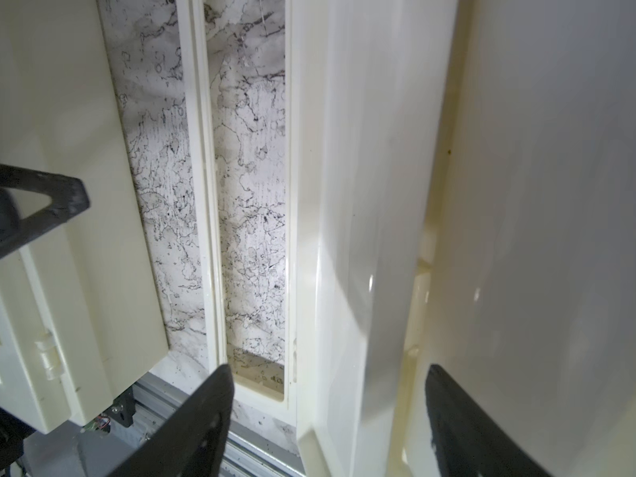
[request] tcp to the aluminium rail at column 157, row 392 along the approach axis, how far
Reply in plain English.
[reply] Along the gripper's pointing direction, the aluminium rail at column 157, row 392 lies ahead of the fingertips by 0.126 m.
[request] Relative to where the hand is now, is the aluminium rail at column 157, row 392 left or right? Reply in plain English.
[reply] To grasp the aluminium rail at column 157, row 392, the jaws have to slide left.
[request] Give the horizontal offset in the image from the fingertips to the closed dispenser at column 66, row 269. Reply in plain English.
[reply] Relative to the jaws, the side-to-side position of the closed dispenser at column 66, row 269 is 0.187 m left.
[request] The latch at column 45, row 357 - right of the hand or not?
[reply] No.
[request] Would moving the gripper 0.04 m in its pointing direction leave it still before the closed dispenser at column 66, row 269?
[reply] Yes.
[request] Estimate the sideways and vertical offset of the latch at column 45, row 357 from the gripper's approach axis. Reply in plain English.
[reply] To center the latch at column 45, row 357 on the tool axis, the gripper moves 0.201 m left and 0.067 m down.
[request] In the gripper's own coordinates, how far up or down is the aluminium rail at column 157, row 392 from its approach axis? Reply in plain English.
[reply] In the wrist camera image, the vertical offset of the aluminium rail at column 157, row 392 from the gripper's pointing line is 0.189 m down.
